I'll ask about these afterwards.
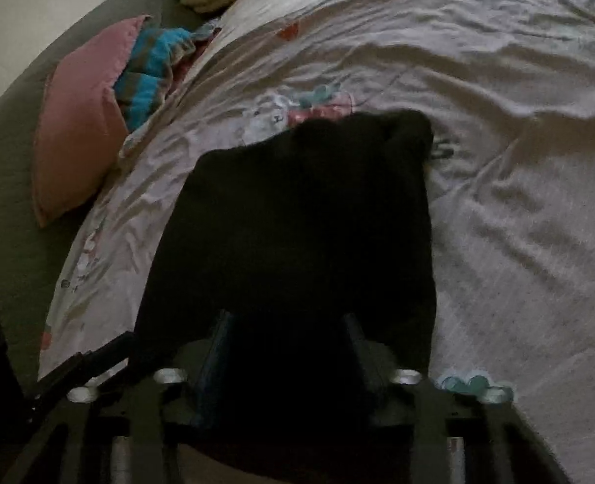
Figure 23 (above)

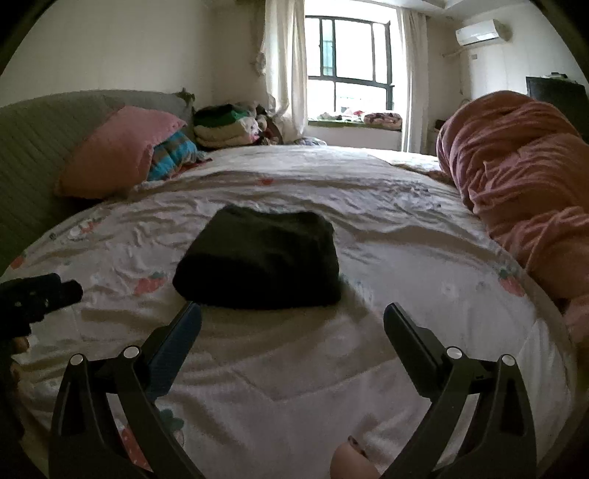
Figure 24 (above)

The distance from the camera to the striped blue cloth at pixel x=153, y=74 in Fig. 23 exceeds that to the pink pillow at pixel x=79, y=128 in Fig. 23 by 9 centimetres.
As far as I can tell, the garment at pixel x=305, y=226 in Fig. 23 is 17 centimetres from the camera.
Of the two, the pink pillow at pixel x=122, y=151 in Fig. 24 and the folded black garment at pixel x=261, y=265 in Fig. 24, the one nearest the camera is the folded black garment.
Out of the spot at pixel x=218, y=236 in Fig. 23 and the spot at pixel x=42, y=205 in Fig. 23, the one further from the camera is the spot at pixel x=42, y=205 in Fig. 23.
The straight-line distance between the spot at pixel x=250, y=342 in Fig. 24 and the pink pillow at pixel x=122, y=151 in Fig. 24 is 83 centimetres.
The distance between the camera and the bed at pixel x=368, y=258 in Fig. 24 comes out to 34 centimetres.
